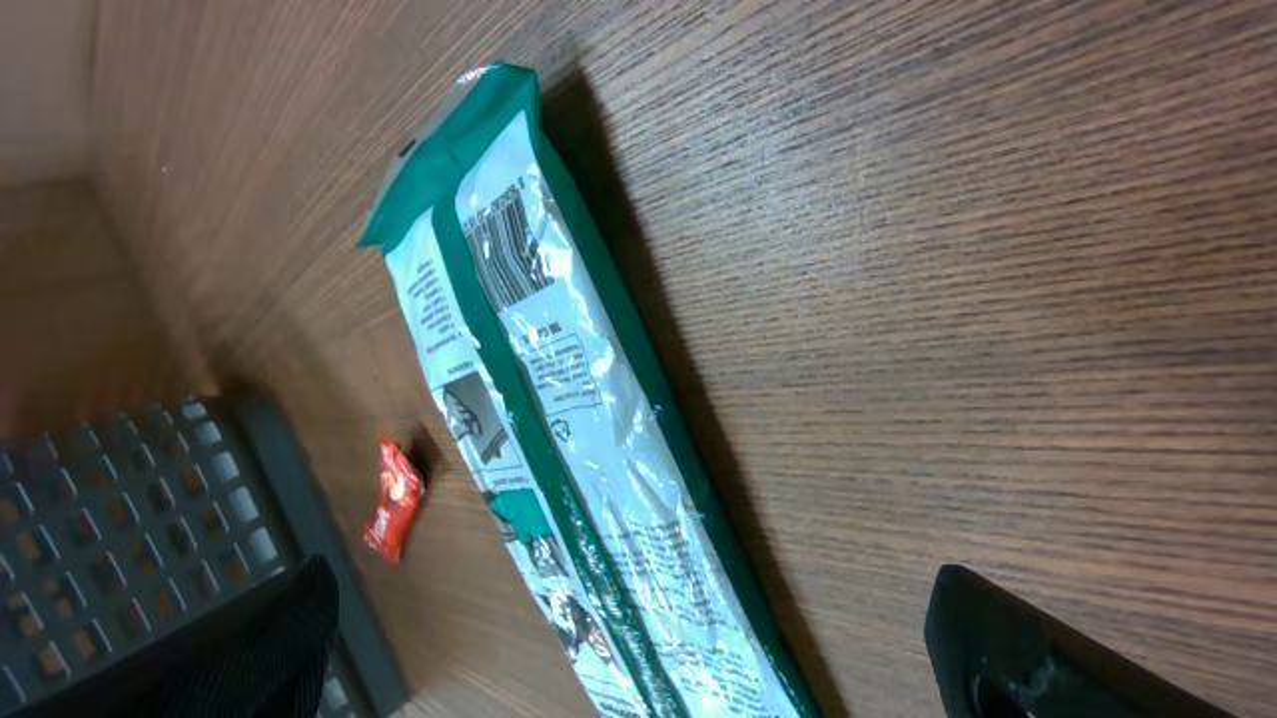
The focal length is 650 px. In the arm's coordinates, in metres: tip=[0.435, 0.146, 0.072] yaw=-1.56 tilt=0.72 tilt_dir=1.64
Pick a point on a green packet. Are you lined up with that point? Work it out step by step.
Green packet: at (547, 381)
Where the gripper would land if it went straight down: (866, 390)
Gap right in the picture ≈ -0.094 m
Gap up in the picture ≈ -0.026 m
Picture right, in the arm's axes = (cos(yaw), sin(yaw)) = (cos(-1.56), sin(-1.56)) = (0.011, -1.000)
Picture up, in the arm's axes = (-sin(yaw), cos(yaw)) = (1.000, 0.011)
Move = gap right × picture right + gap up × picture up = -0.094 × (0.011, -1.000) + (-0.026) × (1.000, 0.011) = (-0.027, 0.094) m
Target = tip + move = (0.435, 0.146) + (-0.027, 0.094) = (0.408, 0.240) m
Distance to move = √((-0.027)² + 0.094²) = 0.098 m
Lined up (within 0.02 m)? 0.098 ≥ 0.02, so no
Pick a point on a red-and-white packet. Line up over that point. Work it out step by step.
Red-and-white packet: at (388, 527)
Where the gripper would land if it went straight down: (866, 390)
Gap right in the picture ≈ -0.262 m
Gap up in the picture ≈ -0.193 m
Picture right, in the arm's axes = (cos(yaw), sin(yaw)) = (cos(-1.56), sin(-1.56)) = (0.011, -1.000)
Picture up, in the arm's axes = (-sin(yaw), cos(yaw)) = (1.000, 0.011)
Move = gap right × picture right + gap up × picture up = -0.262 × (0.011, -1.000) + (-0.193) × (1.000, 0.011) = (-0.196, 0.260) m
Target = tip + move = (0.435, 0.146) + (-0.196, 0.260) = (0.239, 0.406) m
Distance to move = √((-0.196)² + 0.260²) = 0.326 m
Lined up to begin with (within 0.02 m)? 0.326 ≥ 0.02, so no
